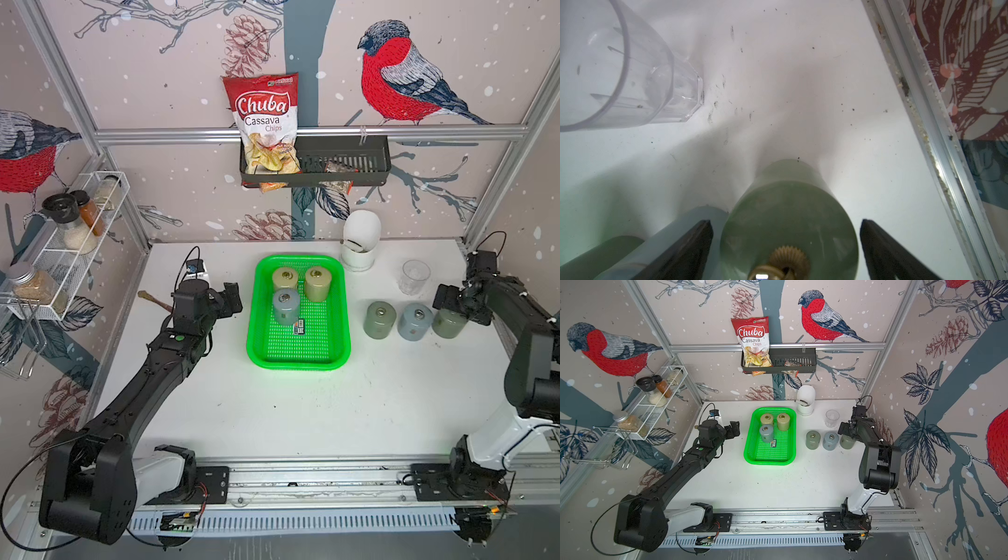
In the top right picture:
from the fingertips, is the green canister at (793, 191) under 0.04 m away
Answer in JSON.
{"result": true}
